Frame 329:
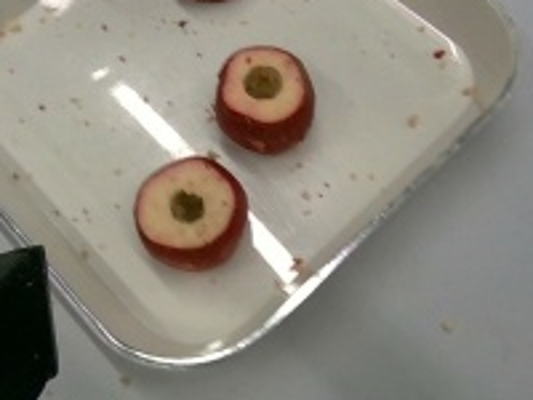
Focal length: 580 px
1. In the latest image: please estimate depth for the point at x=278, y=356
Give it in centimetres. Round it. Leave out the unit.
16
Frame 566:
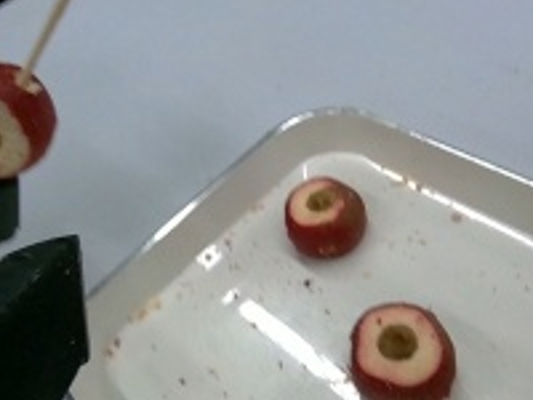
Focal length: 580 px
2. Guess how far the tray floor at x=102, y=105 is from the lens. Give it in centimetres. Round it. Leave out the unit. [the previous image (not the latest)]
19
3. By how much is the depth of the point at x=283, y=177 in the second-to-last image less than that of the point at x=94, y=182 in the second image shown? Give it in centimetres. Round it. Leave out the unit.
11
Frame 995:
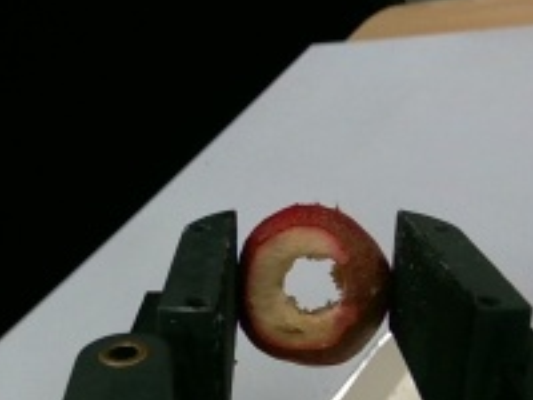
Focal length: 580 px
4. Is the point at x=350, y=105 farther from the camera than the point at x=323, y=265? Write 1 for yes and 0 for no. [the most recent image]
1
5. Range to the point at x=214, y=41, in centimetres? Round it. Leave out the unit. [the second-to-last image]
34
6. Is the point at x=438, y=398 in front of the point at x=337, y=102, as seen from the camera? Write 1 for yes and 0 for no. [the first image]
1
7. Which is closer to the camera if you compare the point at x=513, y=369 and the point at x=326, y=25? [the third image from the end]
point at x=513, y=369
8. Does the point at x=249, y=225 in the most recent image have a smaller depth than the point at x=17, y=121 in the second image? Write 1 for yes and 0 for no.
0
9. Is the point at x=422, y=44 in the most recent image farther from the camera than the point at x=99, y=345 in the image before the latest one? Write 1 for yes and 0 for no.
1
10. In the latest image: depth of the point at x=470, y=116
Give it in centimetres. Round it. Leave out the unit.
37
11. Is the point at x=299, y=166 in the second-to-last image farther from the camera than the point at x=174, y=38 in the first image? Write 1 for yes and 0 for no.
1
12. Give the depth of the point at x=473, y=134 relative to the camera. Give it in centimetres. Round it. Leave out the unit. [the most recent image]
35
